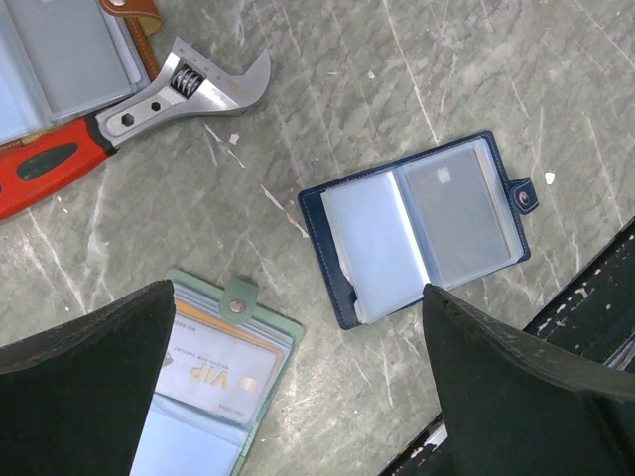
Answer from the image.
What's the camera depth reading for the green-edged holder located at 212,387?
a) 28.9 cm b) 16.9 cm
a
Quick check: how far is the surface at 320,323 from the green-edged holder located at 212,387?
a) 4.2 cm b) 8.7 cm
b
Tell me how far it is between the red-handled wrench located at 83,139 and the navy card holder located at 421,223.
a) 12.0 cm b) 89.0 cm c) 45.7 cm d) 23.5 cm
d
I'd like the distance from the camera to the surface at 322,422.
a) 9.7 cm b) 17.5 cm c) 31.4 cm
c
